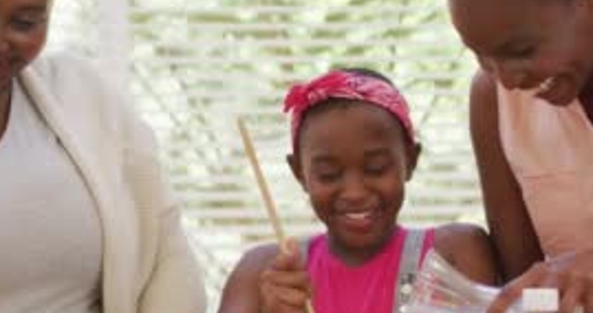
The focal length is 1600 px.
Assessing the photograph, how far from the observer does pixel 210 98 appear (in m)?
4.30

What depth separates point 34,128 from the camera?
220cm

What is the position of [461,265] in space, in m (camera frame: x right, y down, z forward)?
(0.22, 0.15, 2.16)

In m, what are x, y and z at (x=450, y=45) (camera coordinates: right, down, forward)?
(0.42, -0.30, 4.33)

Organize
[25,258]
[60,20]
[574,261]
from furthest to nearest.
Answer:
[60,20] → [25,258] → [574,261]

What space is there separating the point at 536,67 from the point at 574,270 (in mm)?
288

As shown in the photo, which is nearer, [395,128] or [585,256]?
[585,256]

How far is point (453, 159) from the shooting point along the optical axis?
4.32 m

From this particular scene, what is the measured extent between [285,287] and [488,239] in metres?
0.46

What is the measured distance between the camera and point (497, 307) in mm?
1607

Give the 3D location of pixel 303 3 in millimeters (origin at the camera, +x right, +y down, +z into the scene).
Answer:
(18, -413, 4331)

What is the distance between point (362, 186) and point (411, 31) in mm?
2189

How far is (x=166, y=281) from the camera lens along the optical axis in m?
2.21

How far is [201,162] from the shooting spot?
14.1ft

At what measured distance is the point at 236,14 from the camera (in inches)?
170

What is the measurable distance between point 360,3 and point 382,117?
217cm

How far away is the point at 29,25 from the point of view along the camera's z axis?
2.09 metres

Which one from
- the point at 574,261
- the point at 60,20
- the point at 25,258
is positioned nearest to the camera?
the point at 574,261

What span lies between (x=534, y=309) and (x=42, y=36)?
864 mm

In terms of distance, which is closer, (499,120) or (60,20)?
(499,120)

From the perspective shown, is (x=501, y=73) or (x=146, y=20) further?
(x=146, y=20)

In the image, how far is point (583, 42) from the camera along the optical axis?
6.22 feet

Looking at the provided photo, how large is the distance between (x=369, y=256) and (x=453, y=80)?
7.03 feet
